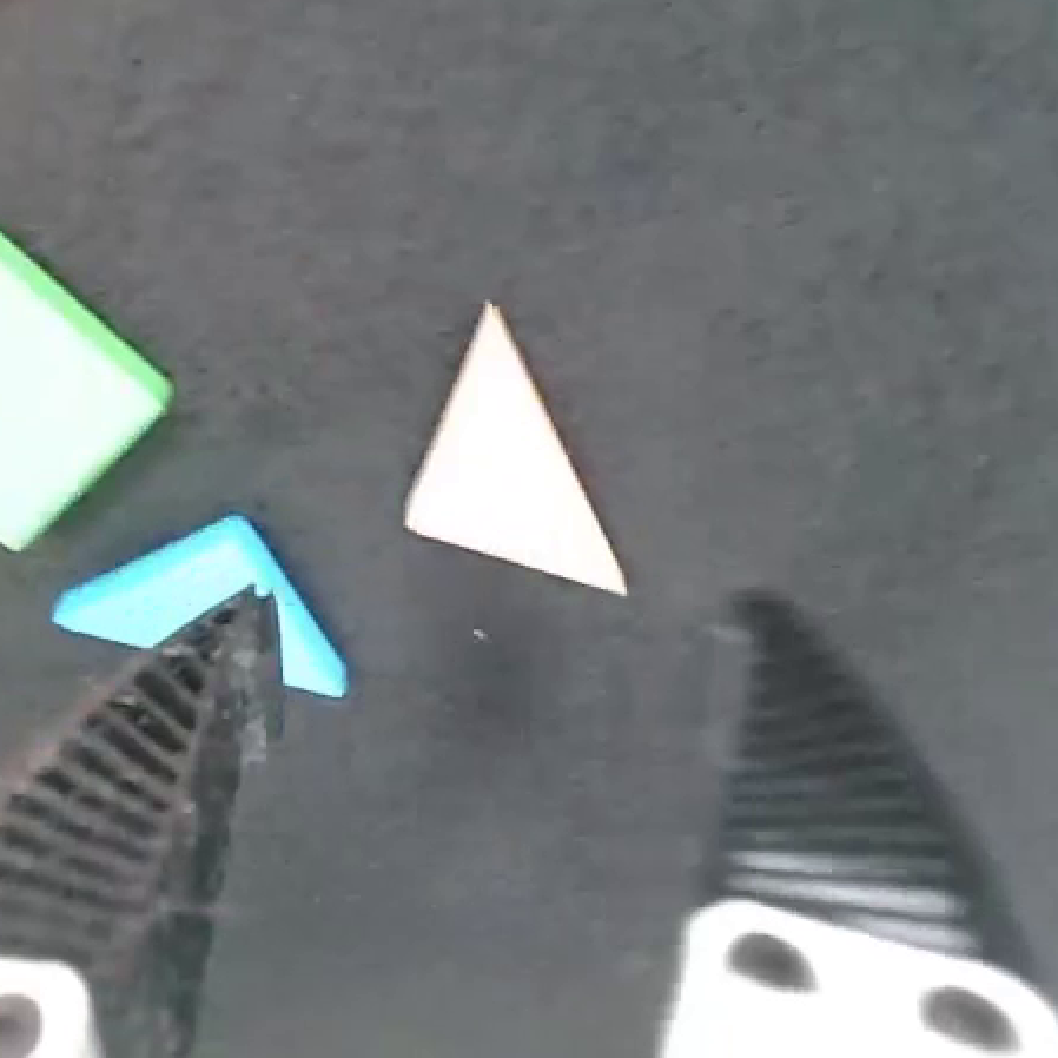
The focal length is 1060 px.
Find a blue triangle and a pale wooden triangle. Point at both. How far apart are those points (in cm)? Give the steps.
Blue triangle: pixel (135, 604), depth ≈ 16.7 cm
Pale wooden triangle: pixel (498, 491), depth ≈ 16.0 cm
Offset across the image ≈ 5.9 cm
Depth offset = 16.7 - 16.0 = 0.7 cm
Straight-line distance = √(offset across the image² + depth offset²) = √(5.9² + 0.7²) = 5.9 cm
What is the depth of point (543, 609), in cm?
17.3
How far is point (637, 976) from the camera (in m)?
0.21
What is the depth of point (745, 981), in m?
0.07
